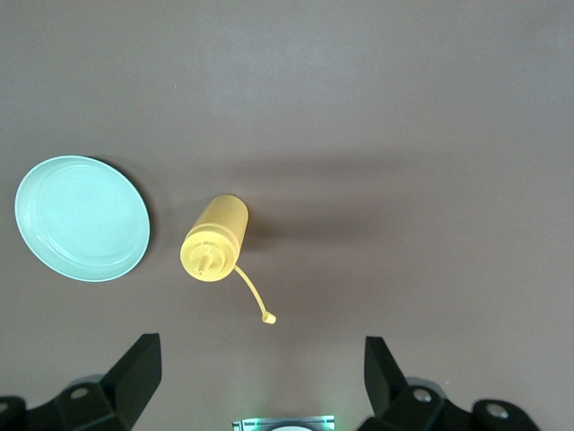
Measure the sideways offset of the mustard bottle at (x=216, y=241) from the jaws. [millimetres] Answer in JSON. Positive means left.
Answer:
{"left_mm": 66}
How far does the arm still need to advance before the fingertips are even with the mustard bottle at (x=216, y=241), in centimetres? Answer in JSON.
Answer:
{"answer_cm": 21.7}
